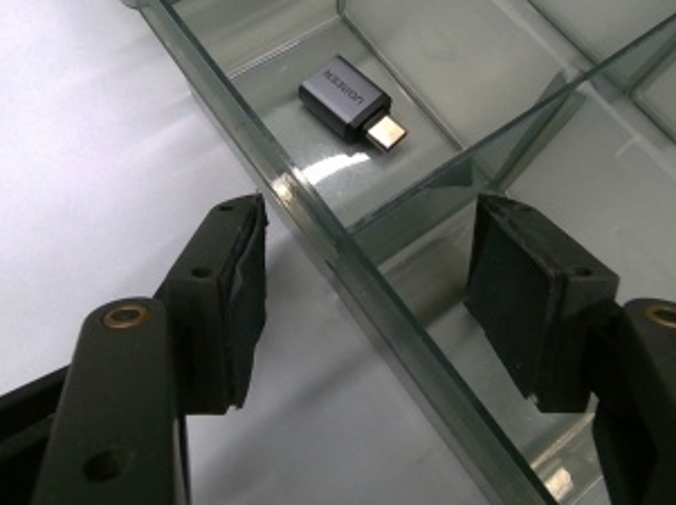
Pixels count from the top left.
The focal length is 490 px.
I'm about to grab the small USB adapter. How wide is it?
0.014 meters
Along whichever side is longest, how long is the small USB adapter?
0.025 meters
